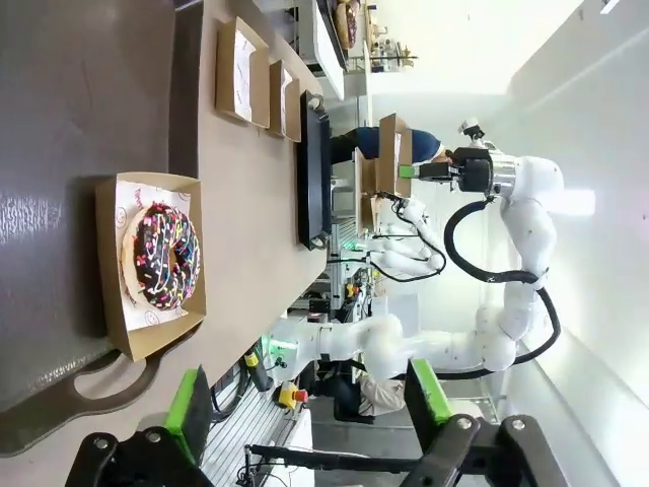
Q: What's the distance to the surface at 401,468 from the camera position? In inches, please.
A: Its depth is about 28.9 in.
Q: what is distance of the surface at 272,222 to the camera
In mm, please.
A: The depth is 711 mm.
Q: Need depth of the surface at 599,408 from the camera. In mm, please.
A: Its depth is about 1917 mm.
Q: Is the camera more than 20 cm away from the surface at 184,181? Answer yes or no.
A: yes
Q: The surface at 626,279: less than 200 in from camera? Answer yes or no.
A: yes
